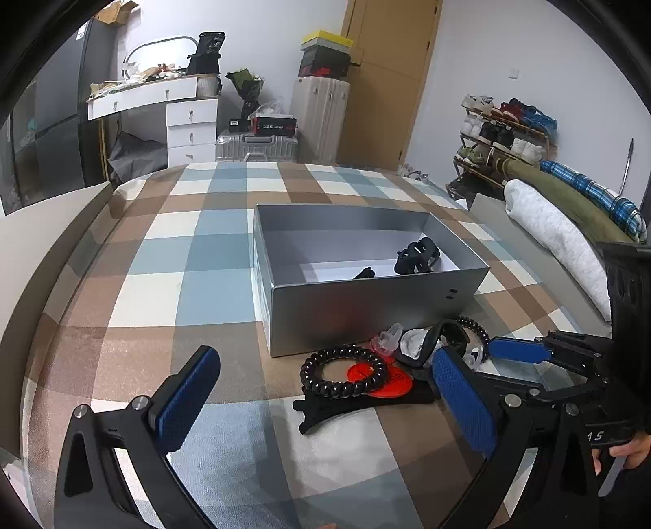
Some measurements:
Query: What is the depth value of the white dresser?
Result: Looks like 119.9 centimeters.
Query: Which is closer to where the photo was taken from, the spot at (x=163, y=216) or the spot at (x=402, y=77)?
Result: The spot at (x=163, y=216) is closest.
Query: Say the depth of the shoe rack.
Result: I'd estimate 97.7 centimeters.
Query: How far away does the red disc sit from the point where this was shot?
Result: It's about 14.2 centimeters away.
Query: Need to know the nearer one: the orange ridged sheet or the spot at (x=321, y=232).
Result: I can't spot any orange ridged sheet.
